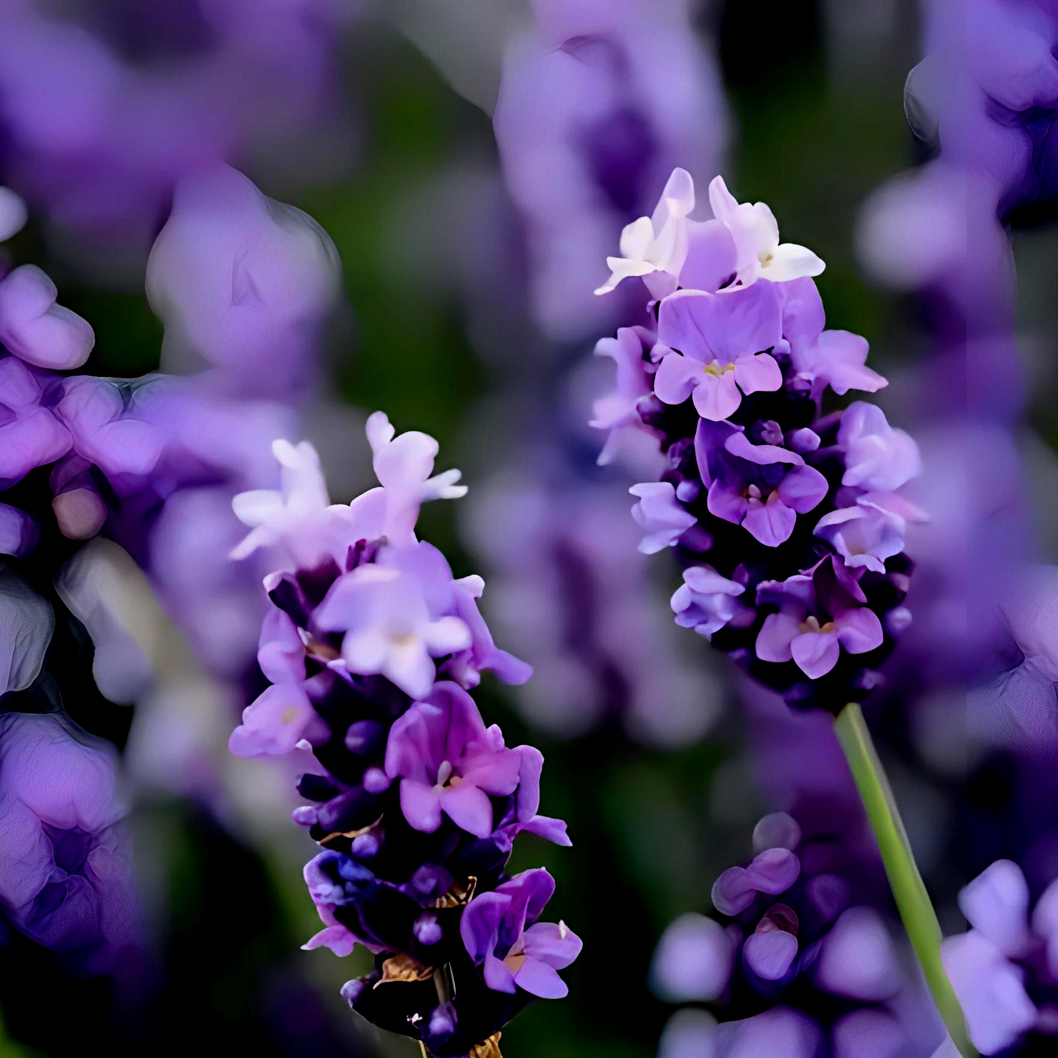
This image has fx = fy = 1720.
How much length does the lavender florets on spike at (x=762, y=449) have (centimeters)? Format: JSON Answer: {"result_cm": 4.0}
The lavender florets on spike at (x=762, y=449) — depth (centimeters)? Format: JSON Answer: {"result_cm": 12.1}
What is the distance between the camera and the pink-purple flower at (x=520, y=938) (centimeters)? Format: JSON Answer: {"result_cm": 12.0}
Edge to edge, how wide is the lavender florets on spike at (x=762, y=449) (centimeters)? Format: JSON Answer: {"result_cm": 1.9}
